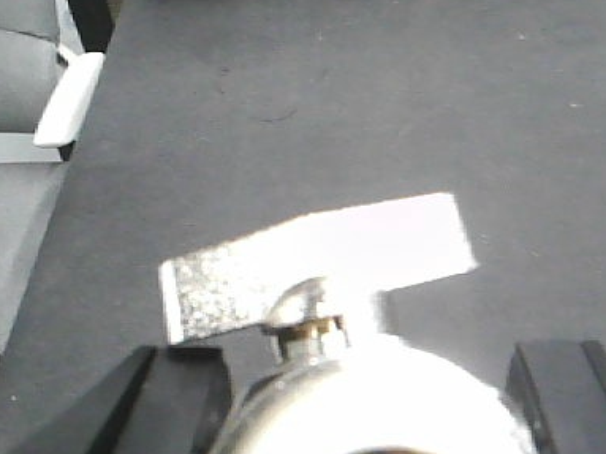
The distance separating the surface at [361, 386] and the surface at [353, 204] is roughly 510 mm.
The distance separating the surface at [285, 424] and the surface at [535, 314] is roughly 441 mm.
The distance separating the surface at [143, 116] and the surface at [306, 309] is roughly 632 mm.
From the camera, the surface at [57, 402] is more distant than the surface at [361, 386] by 409 mm.
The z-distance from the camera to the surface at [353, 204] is 602 mm.
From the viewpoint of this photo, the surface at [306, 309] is 111 mm away.
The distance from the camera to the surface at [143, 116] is 716 mm.
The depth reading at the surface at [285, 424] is 95 mm.
